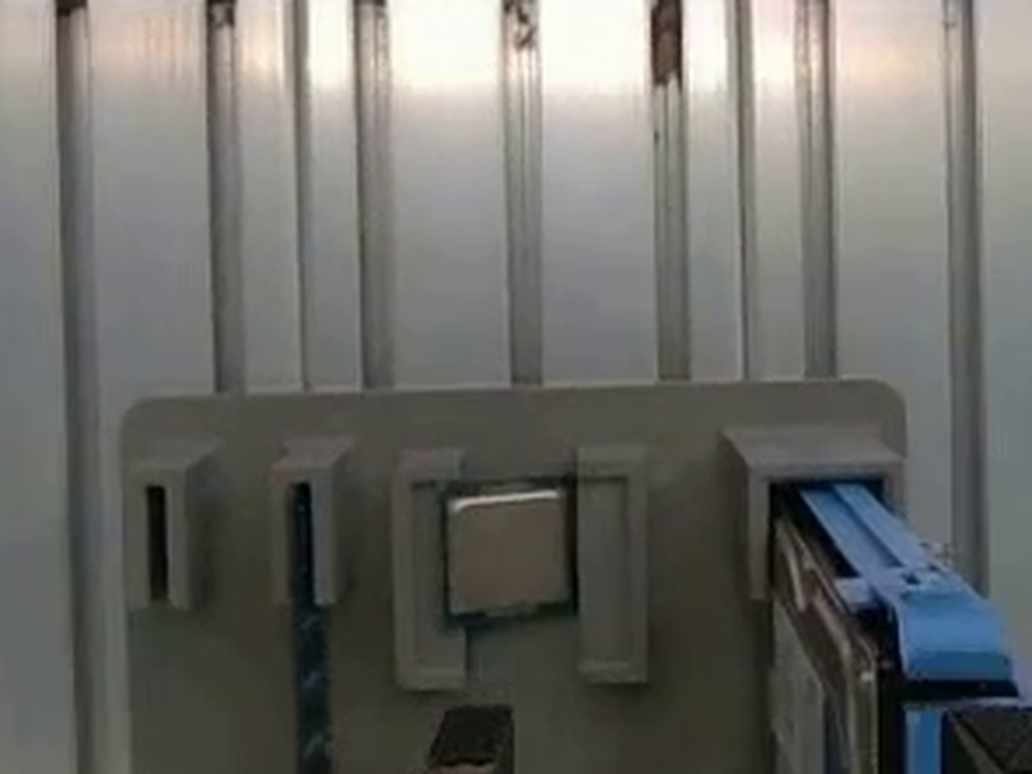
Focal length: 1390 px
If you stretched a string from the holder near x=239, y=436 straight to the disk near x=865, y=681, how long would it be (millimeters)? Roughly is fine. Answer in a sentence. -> It comes to 201mm.
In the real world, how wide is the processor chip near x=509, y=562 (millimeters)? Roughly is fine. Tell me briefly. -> Roughly 32mm.
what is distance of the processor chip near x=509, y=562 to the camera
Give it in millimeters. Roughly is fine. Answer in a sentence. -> It's 359mm away.
